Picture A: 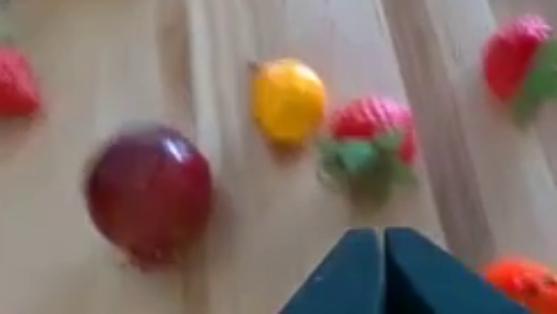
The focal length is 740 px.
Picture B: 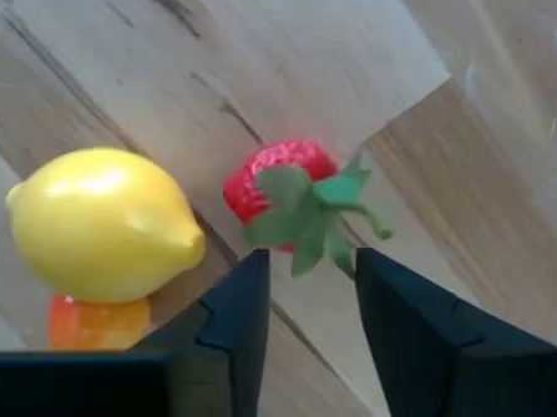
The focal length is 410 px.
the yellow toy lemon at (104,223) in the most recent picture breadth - 45 millimeters
